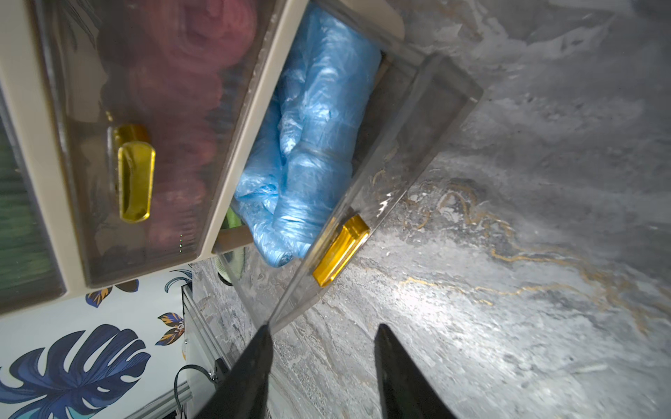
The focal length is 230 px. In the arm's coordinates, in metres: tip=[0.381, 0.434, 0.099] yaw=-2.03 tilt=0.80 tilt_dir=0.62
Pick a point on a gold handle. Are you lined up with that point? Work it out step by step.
Gold handle: at (136, 154)
Spot straight below the gripper: (413, 274)
Offset right in the image ≈ -0.065 m
Offset up in the image ≈ 0.069 m
Image right, in the arm's axes = (cos(yaw), sin(yaw)) = (cos(-2.03), sin(-2.03)) = (-0.443, -0.896)
Image up, in the arm's axes = (-sin(yaw), cos(yaw)) = (0.896, -0.443)
Move = offset right × image right + offset up × image up = -0.065 × (-0.443, -0.896) + 0.069 × (0.896, -0.443) = (0.091, 0.028) m
Target = tip + move = (0.381, 0.434) + (0.091, 0.028) = (0.472, 0.462) m
Length of the move = √(0.091² + 0.028²) = 0.095 m
Lined up (within 0.02 m)? 0.095 ≥ 0.02, so no
